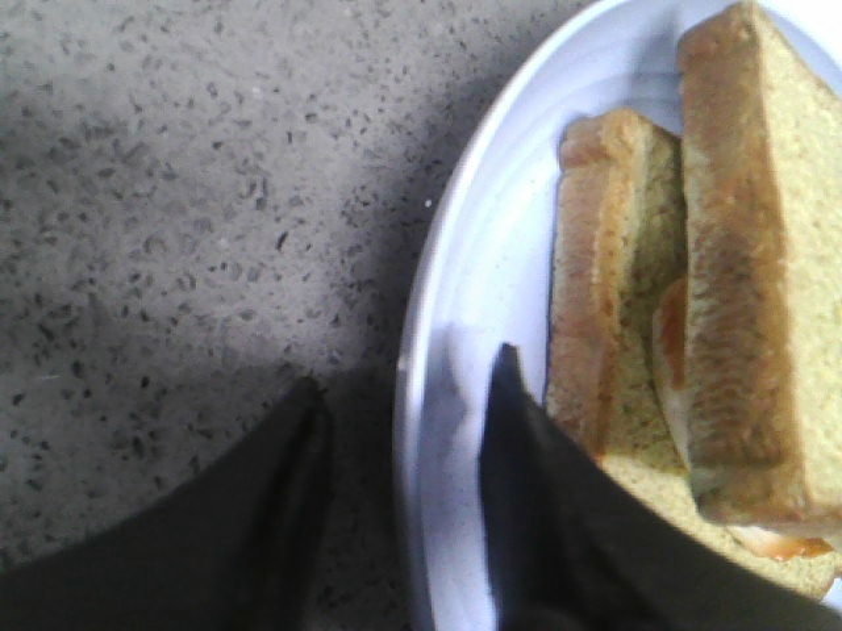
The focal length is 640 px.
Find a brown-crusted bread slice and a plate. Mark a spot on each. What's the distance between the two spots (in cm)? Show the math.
Brown-crusted bread slice: at (621, 253), depth ~ 14.8 cm
Plate: at (480, 289), depth ~ 14.8 cm
Gap in the image plane ~ 3.3 cm
Depth gap = 14.8 - 14.8 = 0.0 cm
Straight-line distance = sqrt(gap in the image plane**2 + depth gap**2) = sqrt(3.3**2 + 0.0**2) = 3.3 cm
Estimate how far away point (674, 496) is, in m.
0.14
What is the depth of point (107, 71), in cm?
11.5
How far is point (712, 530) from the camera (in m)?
0.15
